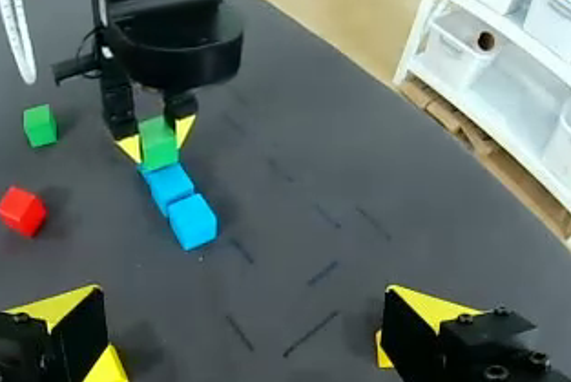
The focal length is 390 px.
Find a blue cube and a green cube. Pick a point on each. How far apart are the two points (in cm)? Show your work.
Blue cube: pixel (192, 216), depth ≈ 30.2 cm
Green cube: pixel (159, 141), depth ≈ 30.9 cm
Offset in the image plane ≈ 6.6 cm
Depth offset = 30.9 − 30.2 = 0.7 cm
Distance = √(offset in the image plane² + depth offset²) = √(6.6² + 0.7²) = 6.6 cm
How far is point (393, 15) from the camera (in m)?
2.201
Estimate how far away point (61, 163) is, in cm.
35.9
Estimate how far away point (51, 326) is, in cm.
7.7
